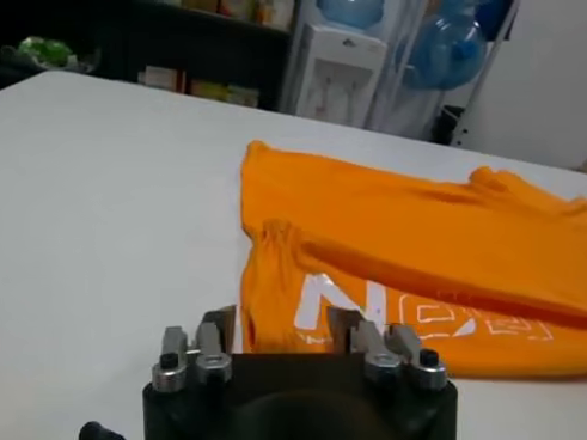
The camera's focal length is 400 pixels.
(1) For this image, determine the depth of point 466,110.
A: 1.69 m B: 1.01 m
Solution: A
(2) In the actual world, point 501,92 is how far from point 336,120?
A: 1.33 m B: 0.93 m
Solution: B
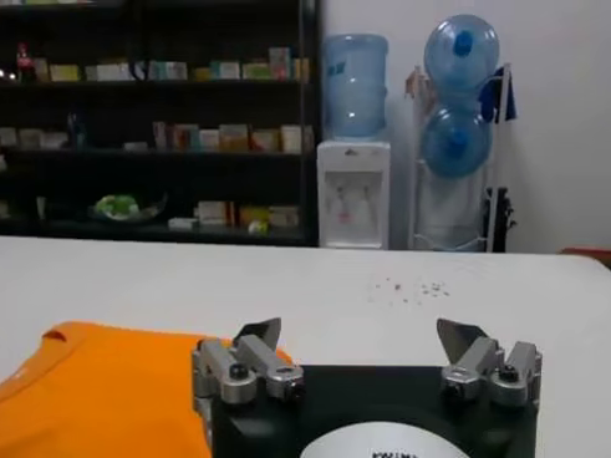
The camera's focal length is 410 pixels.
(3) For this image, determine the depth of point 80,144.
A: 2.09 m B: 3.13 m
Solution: A
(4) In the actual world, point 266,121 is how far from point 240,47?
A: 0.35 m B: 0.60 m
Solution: A
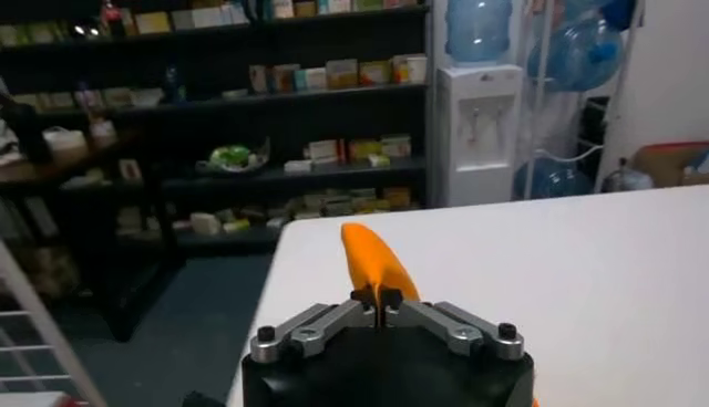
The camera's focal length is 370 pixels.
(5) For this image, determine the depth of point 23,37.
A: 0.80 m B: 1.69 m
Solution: B
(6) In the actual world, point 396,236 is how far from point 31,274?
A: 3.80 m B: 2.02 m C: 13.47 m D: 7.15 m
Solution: B
